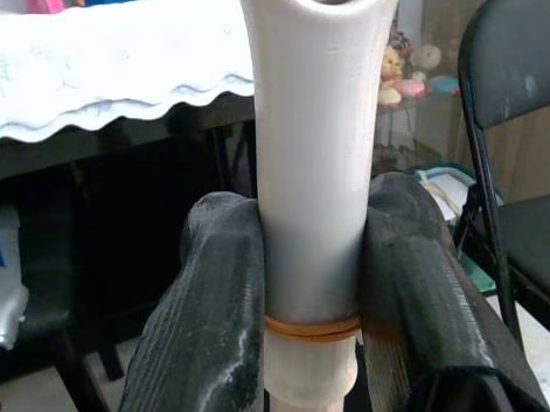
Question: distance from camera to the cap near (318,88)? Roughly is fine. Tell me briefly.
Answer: 7 cm or so.

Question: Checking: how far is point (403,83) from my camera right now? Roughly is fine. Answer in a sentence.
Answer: I'd estimate 109 cm.

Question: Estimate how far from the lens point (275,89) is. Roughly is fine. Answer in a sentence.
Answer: It's 7 cm away.

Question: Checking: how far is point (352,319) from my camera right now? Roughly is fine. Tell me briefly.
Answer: Somewhere near 9 cm.

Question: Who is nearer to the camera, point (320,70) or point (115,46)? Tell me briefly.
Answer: Going with point (320,70).

